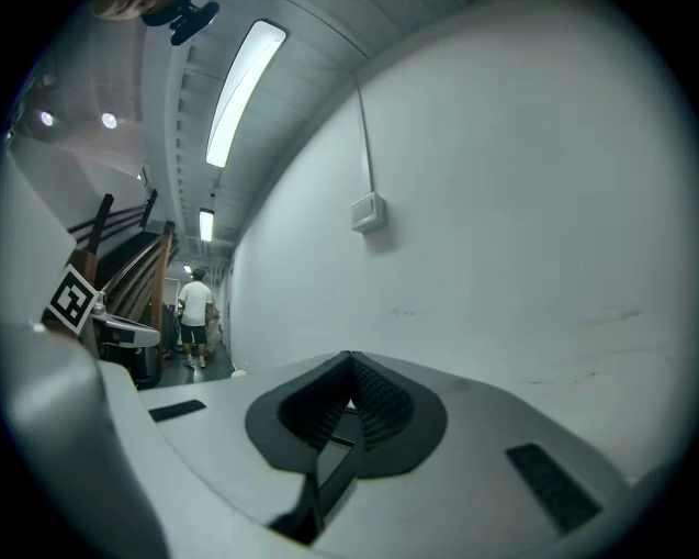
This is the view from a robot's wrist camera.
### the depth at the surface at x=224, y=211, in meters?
2.329 m

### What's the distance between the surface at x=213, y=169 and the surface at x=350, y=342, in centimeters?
239.4 cm

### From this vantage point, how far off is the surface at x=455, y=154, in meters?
0.283 m

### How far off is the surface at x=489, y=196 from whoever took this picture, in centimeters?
24.0 cm

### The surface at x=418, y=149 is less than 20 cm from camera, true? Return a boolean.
False

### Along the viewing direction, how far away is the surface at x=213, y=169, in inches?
55.8 in

